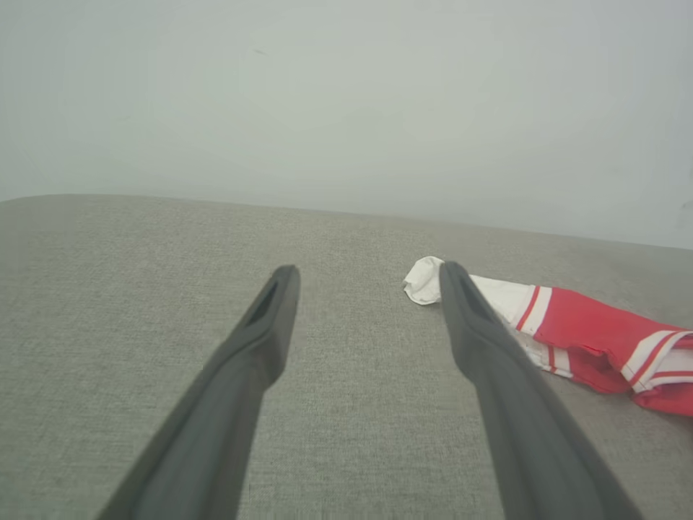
[INFO] camera-to-point (35, 261) distance: 0.32 meters.
[INFO] camera range to point (641, 474): 0.19 meters.
[INFO] range to point (537, 413): 0.06 meters.
[INFO] which farther point (469, 60) or point (482, 369): Point (469, 60).
